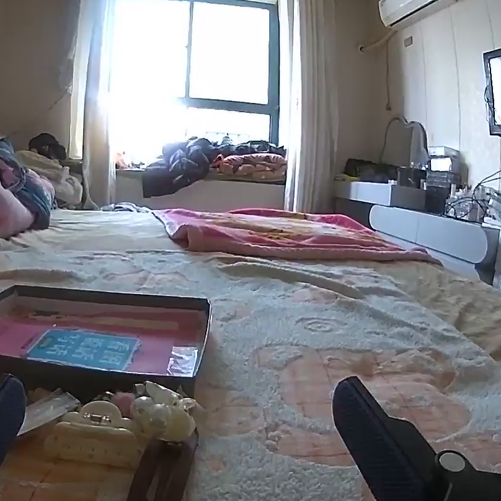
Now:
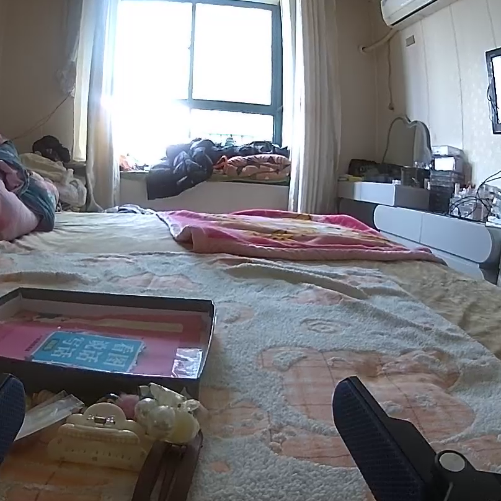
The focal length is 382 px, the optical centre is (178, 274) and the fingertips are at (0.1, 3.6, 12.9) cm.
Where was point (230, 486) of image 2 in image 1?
[227, 484]
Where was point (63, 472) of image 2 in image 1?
[59, 469]
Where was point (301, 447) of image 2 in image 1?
[296, 446]
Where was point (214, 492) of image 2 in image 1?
[210, 489]
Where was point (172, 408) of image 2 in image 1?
[167, 406]
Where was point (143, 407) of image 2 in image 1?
[139, 405]
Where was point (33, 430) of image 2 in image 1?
[30, 428]
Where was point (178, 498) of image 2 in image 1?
[175, 496]
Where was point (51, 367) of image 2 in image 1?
[46, 365]
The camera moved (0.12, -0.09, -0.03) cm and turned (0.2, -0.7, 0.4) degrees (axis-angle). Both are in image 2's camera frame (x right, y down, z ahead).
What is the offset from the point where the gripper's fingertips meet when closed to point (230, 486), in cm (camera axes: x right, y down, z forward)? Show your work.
Match in image 1: (227, 484)
Lens distortion: too large to triangulate
Depth by eye ~ 22.2 cm
Right of the camera ~ 3.5 cm
Down from the camera ~ 13.9 cm
Offset = (right, down, depth) - fingertips = (3.5, 13.9, 22.2) - (0.1, 3.6, 12.9) = (3.4, 10.3, 9.3) cm
Between the fingers? no
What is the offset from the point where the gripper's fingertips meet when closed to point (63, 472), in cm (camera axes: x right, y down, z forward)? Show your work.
Match in image 1: (59, 469)
Lens distortion: too large to triangulate
Depth by eye ~ 22.8 cm
Right of the camera ~ -7.9 cm
Down from the camera ~ 13.5 cm
Offset = (right, down, depth) - fingertips = (-7.9, 13.5, 22.8) - (0.1, 3.6, 12.9) = (-8.0, 9.9, 9.9) cm
Between the fingers? no
